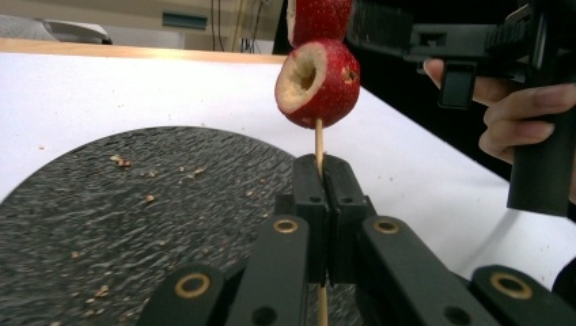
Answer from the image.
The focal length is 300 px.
Measured from the camera, the farther of point (83, 231) and point (207, 88) is point (207, 88).
Point (356, 254) lies at roughly 7.5 cm from the camera.
Of point (542, 170) and point (207, 121), the one in front from the camera's view is point (542, 170).
